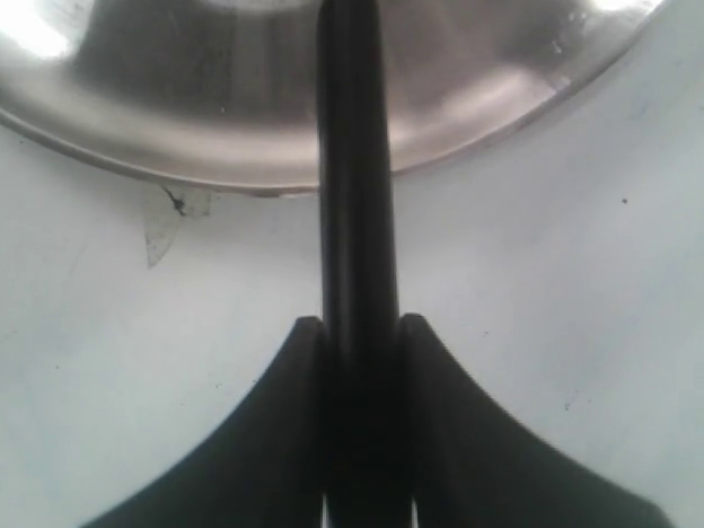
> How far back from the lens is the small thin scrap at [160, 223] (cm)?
Around 16.6 cm.
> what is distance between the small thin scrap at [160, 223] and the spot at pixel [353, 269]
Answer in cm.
Around 8.2 cm.
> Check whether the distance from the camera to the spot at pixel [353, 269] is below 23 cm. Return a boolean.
True
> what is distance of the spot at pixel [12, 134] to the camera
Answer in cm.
Around 15.8 cm.
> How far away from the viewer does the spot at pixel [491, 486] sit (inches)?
Around 2.6 in.
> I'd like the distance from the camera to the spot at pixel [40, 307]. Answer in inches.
Around 6.8 in.
